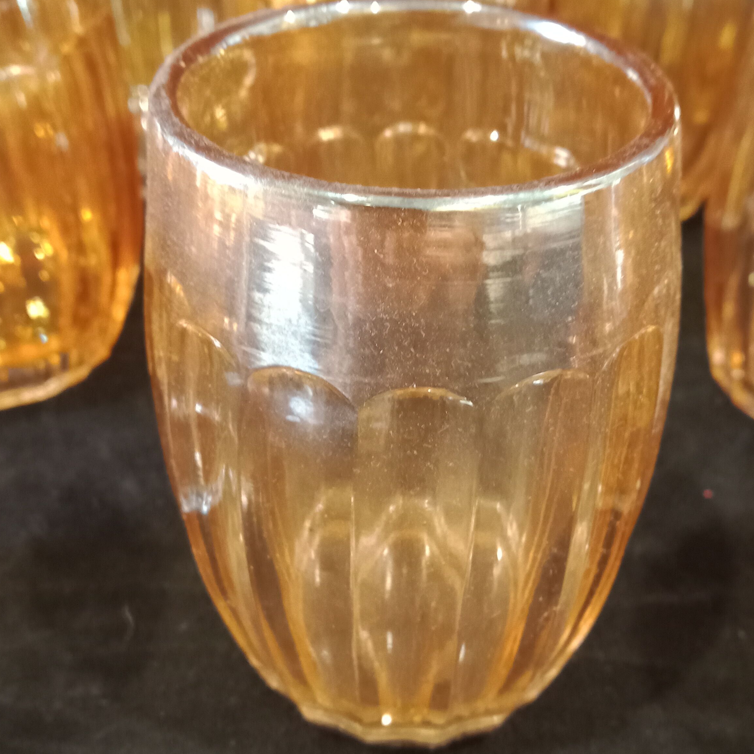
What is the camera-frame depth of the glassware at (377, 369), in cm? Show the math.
Edge pixels: (409, 0), (409, 742)
Actual size across the view: about 11.4 cm
Apparent size = 742 - 0 = 742 px
Focal length: about 1050 px
Depth = focal length * actual size / apparent size = 1050 * 11.4 / 742 = 16.1 cm
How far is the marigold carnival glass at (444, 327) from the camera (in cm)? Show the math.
Edge pixels: (412, 0), (412, 740)
Actual size across the view: about 11.4 cm
Apparent size = 740 - 0 = 740 px
Depth = focal length * actual size / apparent size = 1050 * 11.4 / 740 = 16.2 cm
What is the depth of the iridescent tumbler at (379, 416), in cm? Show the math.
Edge pixels: (421, 0), (421, 744)
Actual size across the view: about 11.5 cm
Apparent size = 744 - 0 = 744 px
Depth = focal length * actual size / apparent size = 1050 * 11.5 / 744 = 16.2 cm
